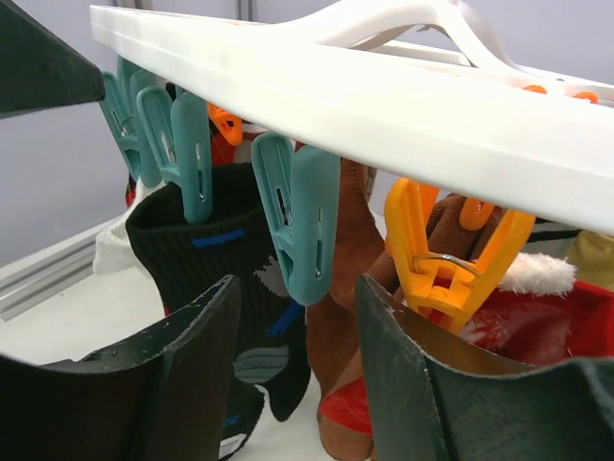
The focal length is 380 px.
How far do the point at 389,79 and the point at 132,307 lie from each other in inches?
22.41

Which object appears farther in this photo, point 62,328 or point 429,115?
point 62,328

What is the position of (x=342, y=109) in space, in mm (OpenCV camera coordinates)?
(7, -25, 77)

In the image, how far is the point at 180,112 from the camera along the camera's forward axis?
0.162 meters

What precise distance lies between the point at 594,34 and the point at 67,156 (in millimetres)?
763

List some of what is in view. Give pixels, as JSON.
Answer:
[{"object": "free teal clip", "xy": [297, 226]}, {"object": "brown sock", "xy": [352, 278]}, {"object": "orange clip", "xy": [441, 259]}]

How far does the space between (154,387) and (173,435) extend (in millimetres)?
16

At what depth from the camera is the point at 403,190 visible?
0.123 meters

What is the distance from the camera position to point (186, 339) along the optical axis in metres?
0.085

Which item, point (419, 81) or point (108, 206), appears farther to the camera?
point (108, 206)

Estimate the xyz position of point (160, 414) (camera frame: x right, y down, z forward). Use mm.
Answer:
(-26, 32, 67)

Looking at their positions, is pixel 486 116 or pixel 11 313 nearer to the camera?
pixel 486 116

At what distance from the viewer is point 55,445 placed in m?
0.045

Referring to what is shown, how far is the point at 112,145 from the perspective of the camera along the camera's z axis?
685 millimetres

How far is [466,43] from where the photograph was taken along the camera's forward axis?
0.206 meters

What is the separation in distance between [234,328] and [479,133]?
0.102m

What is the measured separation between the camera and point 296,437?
439 millimetres

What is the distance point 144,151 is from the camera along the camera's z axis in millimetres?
205
